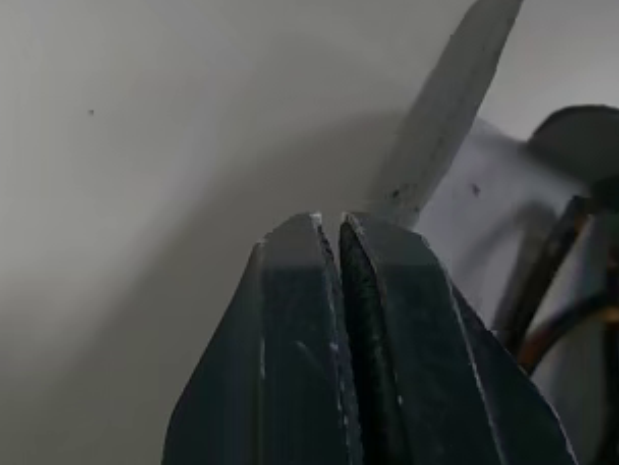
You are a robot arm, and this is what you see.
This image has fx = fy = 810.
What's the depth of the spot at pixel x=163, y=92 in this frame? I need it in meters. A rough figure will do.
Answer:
0.17 meters.
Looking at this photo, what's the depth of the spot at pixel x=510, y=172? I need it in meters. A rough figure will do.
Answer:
0.18 meters.
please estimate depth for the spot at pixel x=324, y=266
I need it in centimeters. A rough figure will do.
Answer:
8 centimeters.
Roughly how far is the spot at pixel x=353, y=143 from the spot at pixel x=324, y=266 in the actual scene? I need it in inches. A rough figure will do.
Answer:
4 inches.
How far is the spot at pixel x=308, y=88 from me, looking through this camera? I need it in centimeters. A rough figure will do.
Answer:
18 centimeters.
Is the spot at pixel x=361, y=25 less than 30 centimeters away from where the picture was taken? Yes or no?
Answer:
Yes.
